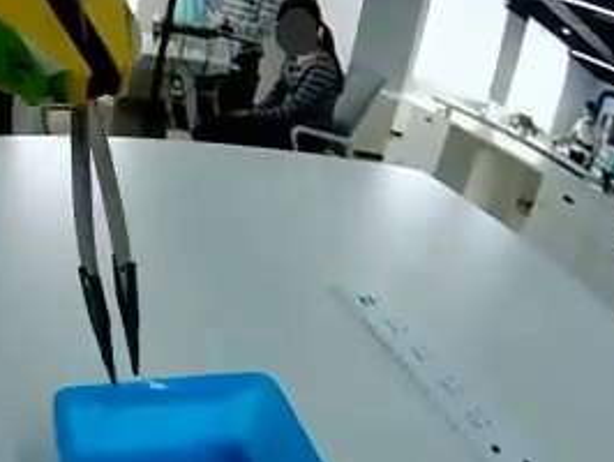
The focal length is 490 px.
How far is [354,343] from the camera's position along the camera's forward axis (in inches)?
16.43

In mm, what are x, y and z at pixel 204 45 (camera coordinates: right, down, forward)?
(-430, -876, 2134)

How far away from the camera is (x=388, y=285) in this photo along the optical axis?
54.0cm

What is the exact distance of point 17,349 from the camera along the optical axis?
27.6 cm

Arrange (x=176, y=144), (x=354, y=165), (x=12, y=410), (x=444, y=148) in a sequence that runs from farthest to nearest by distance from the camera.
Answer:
1. (x=444, y=148)
2. (x=354, y=165)
3. (x=176, y=144)
4. (x=12, y=410)

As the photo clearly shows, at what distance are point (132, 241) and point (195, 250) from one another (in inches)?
2.47

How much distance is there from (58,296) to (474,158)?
3133 mm

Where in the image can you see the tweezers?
[125, 292]

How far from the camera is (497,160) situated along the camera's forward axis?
3.149 meters

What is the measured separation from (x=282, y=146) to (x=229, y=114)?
297 mm

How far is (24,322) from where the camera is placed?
0.303 m

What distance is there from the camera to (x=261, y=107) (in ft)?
7.498

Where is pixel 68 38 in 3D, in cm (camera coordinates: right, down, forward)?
(-4.9, -4.4, 9.2)

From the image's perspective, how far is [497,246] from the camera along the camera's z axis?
0.839 metres

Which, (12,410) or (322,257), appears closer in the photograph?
(12,410)

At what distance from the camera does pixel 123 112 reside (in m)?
2.646

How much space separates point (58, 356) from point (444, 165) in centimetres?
301.2

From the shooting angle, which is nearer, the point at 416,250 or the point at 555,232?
the point at 416,250
